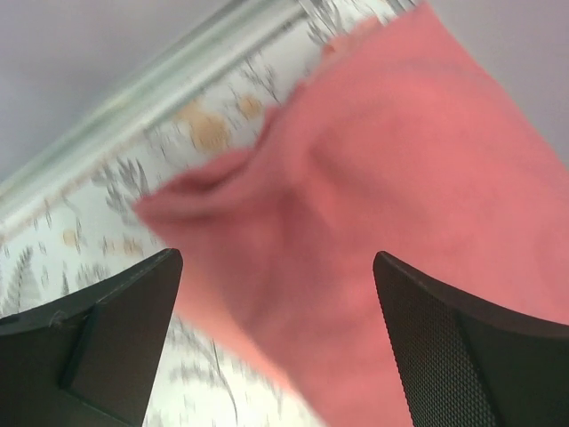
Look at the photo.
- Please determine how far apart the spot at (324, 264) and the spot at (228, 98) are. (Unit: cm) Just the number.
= 14.7
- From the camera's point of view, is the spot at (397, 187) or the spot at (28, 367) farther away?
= spot at (397, 187)
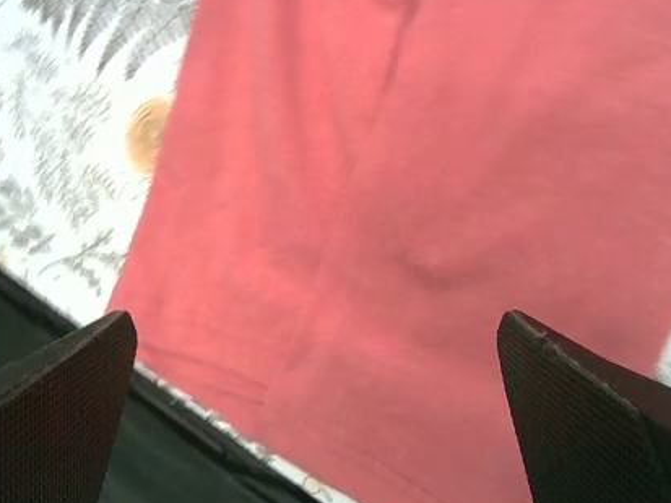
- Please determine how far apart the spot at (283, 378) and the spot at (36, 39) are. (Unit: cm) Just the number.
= 25.0
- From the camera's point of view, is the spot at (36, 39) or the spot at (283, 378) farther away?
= spot at (36, 39)
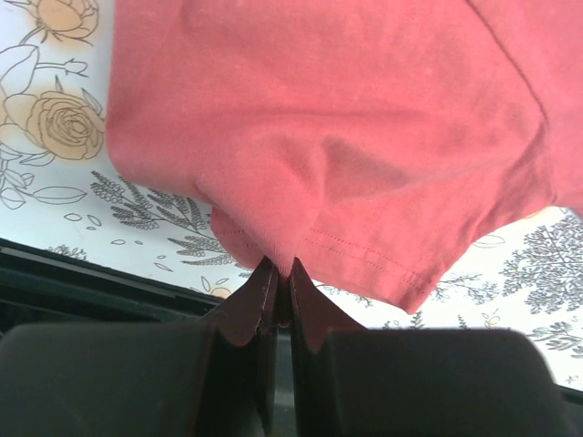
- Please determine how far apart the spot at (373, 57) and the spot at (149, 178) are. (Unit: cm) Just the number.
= 9.9
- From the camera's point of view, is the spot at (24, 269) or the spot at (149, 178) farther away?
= spot at (24, 269)
